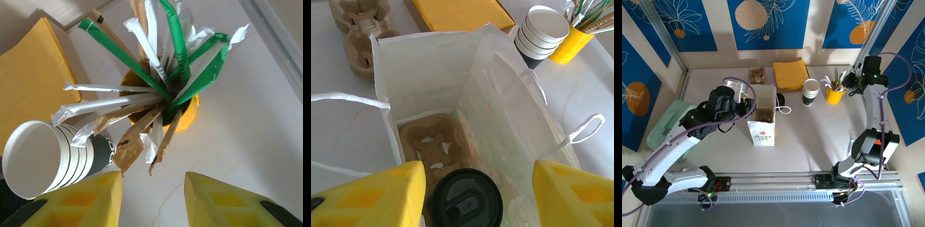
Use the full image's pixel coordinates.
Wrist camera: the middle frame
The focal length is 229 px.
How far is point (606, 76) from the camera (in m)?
0.64
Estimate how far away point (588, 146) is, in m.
0.50
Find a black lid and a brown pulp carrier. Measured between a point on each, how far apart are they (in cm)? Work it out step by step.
Black lid: at (466, 201), depth ≈ 26.8 cm
Brown pulp carrier: at (431, 140), depth ≈ 41.6 cm
Gap across the image ≈ 7.9 cm
Depth gap = 41.6 - 26.8 = 14.8 cm
Straight-line distance = √(gap across the image² + depth gap²) = √(7.9² + 14.8²) = 16.8 cm
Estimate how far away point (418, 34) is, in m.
0.21
